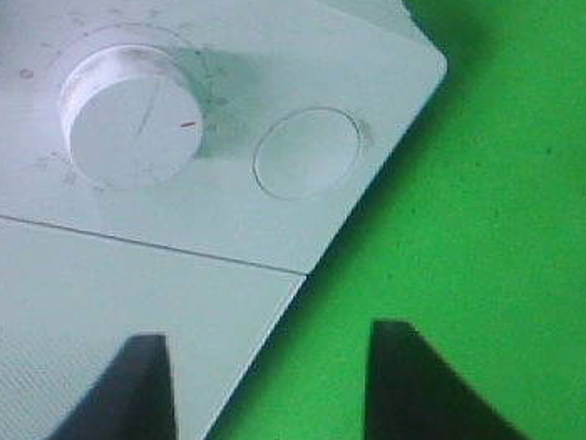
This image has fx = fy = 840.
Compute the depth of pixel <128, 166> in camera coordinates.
22.1 centimeters.
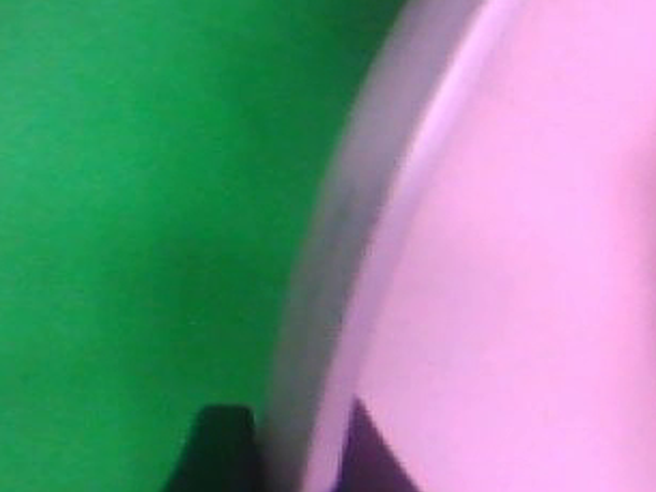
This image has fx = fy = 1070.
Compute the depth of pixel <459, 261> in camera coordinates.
12.2 centimeters.
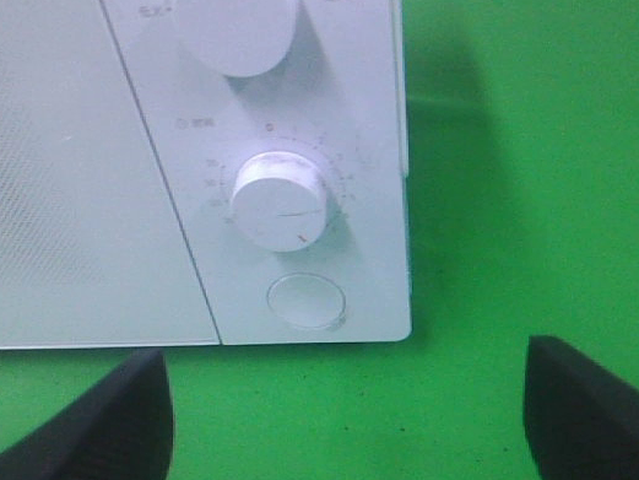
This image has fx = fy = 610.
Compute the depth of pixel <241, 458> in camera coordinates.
26.3 centimeters.
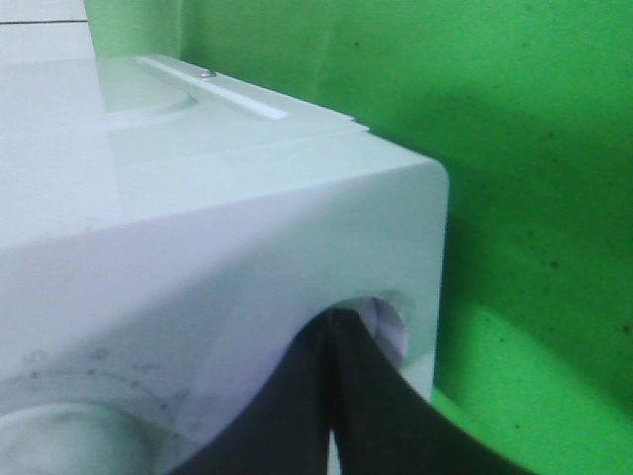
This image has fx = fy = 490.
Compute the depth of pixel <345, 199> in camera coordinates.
9.8 centimeters.
